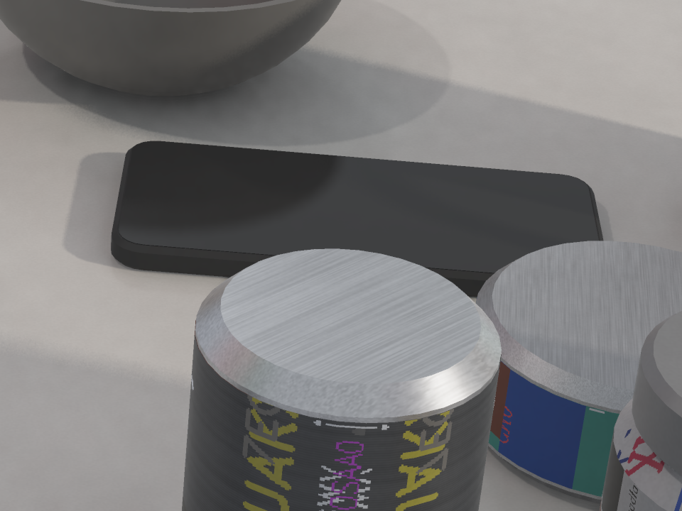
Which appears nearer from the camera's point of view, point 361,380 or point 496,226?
point 361,380

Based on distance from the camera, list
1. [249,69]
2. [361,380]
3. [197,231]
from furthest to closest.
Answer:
[249,69], [197,231], [361,380]

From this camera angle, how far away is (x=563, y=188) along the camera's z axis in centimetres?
73.0

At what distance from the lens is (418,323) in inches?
15.88

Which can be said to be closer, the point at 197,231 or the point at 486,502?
the point at 486,502

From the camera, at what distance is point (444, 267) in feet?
2.229

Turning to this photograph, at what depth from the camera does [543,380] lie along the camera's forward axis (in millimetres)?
586

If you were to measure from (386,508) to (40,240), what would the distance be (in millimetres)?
313

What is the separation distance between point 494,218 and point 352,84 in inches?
4.43

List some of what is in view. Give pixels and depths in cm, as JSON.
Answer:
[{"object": "phone", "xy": [338, 209], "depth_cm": 70.5}]

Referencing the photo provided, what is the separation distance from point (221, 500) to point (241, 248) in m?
0.280

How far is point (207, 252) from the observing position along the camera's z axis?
0.675 metres

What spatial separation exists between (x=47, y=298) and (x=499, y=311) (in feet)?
0.440

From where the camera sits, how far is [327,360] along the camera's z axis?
39.0 cm

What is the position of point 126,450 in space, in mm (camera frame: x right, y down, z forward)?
(-55, 50, 598)

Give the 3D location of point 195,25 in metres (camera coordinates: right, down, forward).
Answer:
(-0.045, -0.071, 0.729)

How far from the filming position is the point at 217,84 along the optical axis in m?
0.763

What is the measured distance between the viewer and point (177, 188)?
70.7 centimetres
